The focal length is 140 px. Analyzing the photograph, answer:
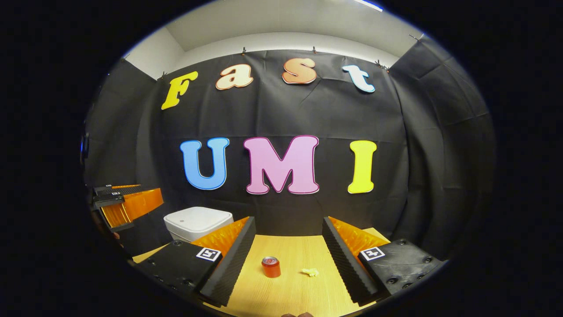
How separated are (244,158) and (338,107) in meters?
0.556

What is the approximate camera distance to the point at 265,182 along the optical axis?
2.092 ft

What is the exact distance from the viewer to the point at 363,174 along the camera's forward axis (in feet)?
2.042

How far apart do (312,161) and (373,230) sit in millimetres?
633

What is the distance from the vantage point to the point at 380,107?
2.066ft

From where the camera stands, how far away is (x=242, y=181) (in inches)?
25.34

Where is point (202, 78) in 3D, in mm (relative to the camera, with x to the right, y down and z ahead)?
(-539, -633, 636)

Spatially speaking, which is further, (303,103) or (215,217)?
(303,103)

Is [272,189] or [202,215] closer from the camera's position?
[202,215]

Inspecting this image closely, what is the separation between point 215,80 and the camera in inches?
25.63

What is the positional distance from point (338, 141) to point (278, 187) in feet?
1.235

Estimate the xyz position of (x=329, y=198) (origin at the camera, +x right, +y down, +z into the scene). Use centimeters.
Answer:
(22.0, 19.7, 63.4)

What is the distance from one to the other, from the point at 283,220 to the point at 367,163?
0.543 meters

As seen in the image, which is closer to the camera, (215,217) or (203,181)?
(215,217)

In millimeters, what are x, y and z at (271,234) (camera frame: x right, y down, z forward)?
(-69, 450, 688)

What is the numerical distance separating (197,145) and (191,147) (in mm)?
43

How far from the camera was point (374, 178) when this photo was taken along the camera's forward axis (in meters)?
0.625

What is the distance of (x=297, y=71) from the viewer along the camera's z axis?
2.143 feet

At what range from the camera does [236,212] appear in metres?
0.661

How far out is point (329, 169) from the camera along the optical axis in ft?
2.054

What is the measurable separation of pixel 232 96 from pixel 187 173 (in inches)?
21.51
